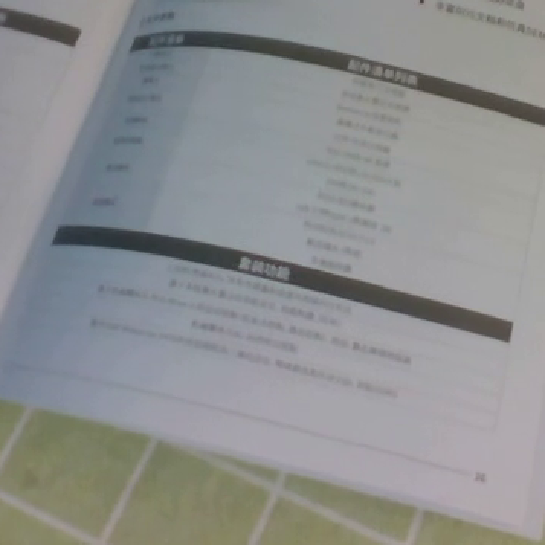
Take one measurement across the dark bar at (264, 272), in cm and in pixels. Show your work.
Actual size ≈ 17.8 cm
Opposite edges: (58, 228), (512, 326)
Apparent size = √((512 − 58)² + (326 − 228)²) = 464 px
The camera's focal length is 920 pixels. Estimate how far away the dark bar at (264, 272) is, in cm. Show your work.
Distance = focal length × actual size / apparent size = 920 × 17.8 / 464 = 35.3 cm
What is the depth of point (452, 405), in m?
0.324
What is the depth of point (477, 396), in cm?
32.6
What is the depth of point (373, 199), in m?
0.350
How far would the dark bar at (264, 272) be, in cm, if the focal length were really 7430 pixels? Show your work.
Distance = focal length × actual size / apparent size = 7430 × 17.8 / 464 = 285.0 cm
